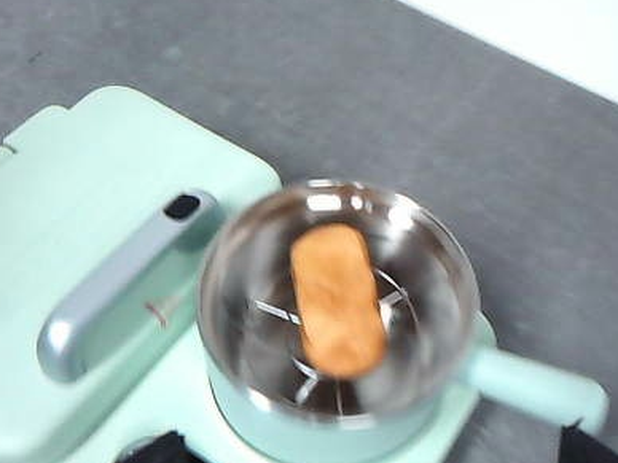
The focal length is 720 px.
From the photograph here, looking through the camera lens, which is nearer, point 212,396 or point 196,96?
point 212,396

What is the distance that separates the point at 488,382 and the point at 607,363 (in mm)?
183

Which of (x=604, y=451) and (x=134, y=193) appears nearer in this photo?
(x=604, y=451)

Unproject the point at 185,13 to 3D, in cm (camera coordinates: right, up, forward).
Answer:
(-11.8, 21.0, 72.7)

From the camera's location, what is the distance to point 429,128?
65.6cm

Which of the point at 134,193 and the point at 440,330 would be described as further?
the point at 134,193

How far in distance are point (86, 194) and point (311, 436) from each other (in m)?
0.227

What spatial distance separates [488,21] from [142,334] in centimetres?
48.1

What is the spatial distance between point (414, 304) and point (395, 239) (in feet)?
0.138

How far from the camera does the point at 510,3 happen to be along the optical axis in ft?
2.271

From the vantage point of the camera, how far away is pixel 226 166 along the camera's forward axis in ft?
1.648

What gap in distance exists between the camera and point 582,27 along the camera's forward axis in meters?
0.664

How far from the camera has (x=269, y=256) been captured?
0.420 meters

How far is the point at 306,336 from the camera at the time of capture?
39.2cm

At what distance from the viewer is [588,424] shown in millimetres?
378

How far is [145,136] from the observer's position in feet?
1.687

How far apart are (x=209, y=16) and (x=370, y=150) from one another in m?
0.220

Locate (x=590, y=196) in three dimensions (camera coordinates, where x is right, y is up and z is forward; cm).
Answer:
(24.6, 3.1, 61.5)

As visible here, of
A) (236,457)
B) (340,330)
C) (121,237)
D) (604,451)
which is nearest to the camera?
(604,451)

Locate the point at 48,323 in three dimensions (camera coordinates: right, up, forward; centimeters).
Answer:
(-13.7, -4.9, 39.0)

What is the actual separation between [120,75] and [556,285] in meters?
0.426

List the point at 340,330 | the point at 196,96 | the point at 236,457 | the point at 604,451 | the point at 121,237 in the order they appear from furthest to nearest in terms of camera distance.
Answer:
the point at 196,96 → the point at 121,237 → the point at 236,457 → the point at 340,330 → the point at 604,451

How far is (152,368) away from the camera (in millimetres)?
451
